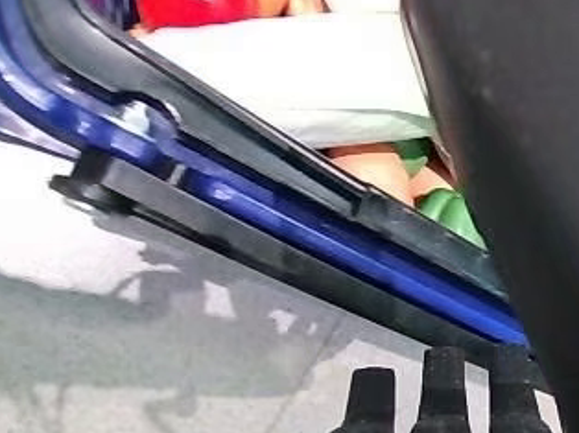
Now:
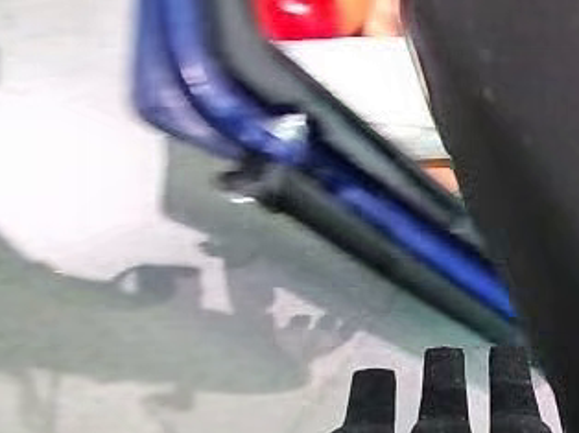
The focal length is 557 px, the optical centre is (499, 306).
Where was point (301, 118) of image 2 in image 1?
[151, 106]
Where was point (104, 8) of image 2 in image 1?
hidden
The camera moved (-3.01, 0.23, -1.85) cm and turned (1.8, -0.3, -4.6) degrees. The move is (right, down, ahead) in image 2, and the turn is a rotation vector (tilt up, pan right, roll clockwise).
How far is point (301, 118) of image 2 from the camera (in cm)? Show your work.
Same point in image 1: (151, 106)
Lens distortion: small
With the camera's turn undone = (151, 106) rotated by (-1.8, 0.3, 4.6) degrees = (175, 100)
Shift in x = 175 - 301 = -126 px
Pixels from centre = 175 - 499 = -324 px
Depth = (focal length * move right - pixels from centre * move ahead) / shift = (557 * (-3.01) - (-324) * (-1.85)) / (-126) = (-1676.57 - 599.4) / (-126) = -2275.97 / (-126) = 18.1 cm
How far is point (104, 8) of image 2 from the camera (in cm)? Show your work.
Same point in image 1: hidden, so can't triangulate
Estimated depth: about 41.3 cm
